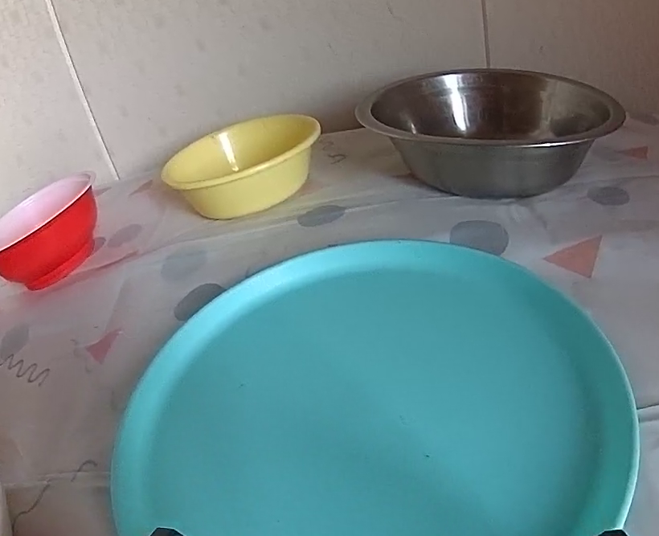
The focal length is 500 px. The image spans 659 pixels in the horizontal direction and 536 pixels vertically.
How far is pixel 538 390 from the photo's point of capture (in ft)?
0.526

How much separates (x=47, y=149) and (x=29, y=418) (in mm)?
351

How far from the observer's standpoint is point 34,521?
0.528ft

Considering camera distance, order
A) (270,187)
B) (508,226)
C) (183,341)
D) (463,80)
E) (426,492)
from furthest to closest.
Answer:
(463,80) > (270,187) > (508,226) > (183,341) > (426,492)

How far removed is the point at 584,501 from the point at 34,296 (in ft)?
1.200

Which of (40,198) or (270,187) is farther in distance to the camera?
(40,198)

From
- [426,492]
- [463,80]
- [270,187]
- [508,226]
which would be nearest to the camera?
[426,492]

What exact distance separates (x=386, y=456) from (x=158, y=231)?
10.00 inches

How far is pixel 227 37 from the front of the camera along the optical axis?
410mm

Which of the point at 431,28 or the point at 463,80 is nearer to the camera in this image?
the point at 463,80

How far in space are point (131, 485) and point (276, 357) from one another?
0.080 m

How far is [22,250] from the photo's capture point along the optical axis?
0.960 feet

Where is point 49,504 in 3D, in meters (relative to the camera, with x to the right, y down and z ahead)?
(-0.124, 0.092, 0.167)

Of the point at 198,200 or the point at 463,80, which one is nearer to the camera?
the point at 198,200

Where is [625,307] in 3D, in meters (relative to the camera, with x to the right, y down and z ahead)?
(0.128, 0.012, 0.185)

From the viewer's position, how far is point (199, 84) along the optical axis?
435 mm

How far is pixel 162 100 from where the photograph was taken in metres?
0.441

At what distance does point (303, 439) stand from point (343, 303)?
73mm

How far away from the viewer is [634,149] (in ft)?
1.008

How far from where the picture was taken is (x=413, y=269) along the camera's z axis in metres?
0.231

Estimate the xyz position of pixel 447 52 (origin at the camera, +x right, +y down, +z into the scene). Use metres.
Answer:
(0.101, -0.206, 0.417)

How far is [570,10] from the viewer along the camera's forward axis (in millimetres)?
379

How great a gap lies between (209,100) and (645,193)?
14.78 inches
